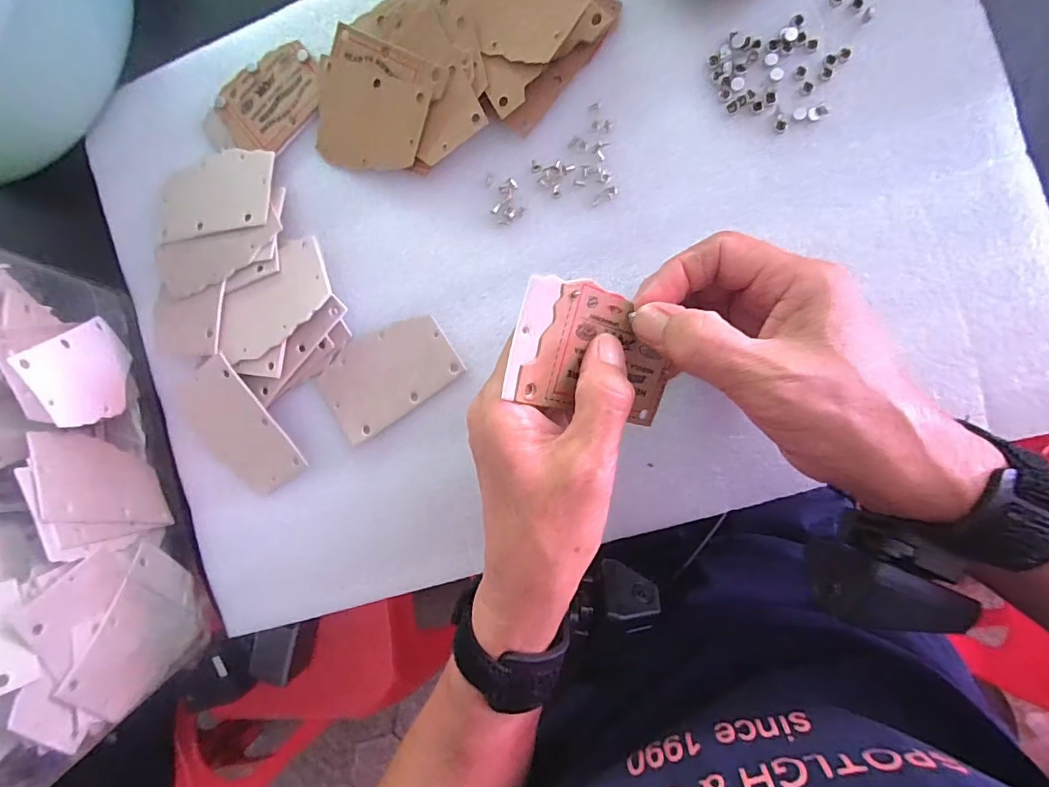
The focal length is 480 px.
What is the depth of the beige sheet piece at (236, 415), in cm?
30.0
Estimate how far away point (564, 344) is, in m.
0.21
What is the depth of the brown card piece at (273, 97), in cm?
30.0
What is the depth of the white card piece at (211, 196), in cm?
30.3
